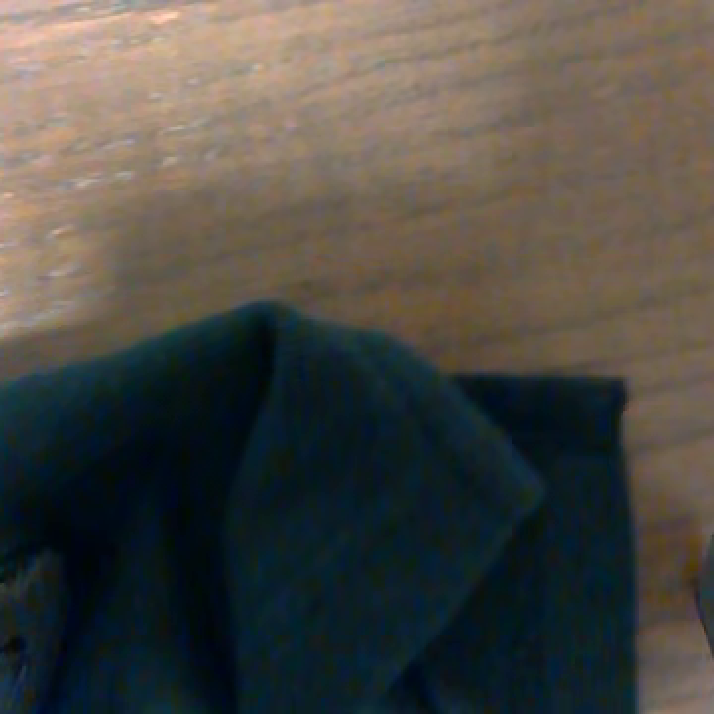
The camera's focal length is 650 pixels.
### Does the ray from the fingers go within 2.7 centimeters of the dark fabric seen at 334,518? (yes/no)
yes

